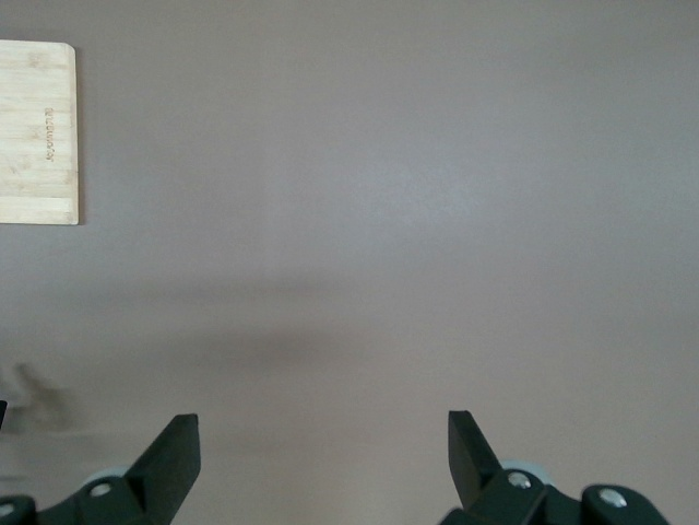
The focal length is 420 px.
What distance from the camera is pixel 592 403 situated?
621 mm

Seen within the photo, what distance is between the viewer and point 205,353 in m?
0.61

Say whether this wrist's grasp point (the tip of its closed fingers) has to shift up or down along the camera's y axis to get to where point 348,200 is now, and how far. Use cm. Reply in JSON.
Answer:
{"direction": "up", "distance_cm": 14.8}

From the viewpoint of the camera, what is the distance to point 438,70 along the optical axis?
575 mm

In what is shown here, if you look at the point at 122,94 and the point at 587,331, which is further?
the point at 587,331

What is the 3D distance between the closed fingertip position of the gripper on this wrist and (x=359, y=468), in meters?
0.52

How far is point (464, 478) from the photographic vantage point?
12.9 centimetres

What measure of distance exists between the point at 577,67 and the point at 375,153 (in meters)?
0.30

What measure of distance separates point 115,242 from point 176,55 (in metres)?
0.27

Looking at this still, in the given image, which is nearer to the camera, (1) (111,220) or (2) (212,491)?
(1) (111,220)

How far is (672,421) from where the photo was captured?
2.049ft

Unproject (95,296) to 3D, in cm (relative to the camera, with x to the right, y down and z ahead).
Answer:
(-36.7, 4.7, 60.0)

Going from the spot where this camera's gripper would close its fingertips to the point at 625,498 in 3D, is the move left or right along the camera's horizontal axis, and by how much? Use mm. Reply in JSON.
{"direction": "right", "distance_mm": 71}

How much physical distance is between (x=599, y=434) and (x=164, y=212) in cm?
71.2

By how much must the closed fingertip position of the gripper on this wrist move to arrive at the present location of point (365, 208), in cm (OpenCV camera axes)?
(2.9, -13.8, 42.8)

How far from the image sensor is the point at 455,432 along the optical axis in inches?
5.41

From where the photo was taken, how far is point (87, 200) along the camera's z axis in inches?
23.11

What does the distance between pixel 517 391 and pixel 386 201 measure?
33.7cm

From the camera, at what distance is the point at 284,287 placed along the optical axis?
0.60 metres

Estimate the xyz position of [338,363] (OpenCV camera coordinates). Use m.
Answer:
(-0.021, 0.144, 0.612)

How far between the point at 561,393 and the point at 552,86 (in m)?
0.44

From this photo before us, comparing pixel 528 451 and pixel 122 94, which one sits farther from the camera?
pixel 528 451

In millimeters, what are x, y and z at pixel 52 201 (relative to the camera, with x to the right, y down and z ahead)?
(-412, -86, 577)

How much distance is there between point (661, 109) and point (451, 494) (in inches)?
24.80

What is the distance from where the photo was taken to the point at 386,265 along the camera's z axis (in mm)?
600
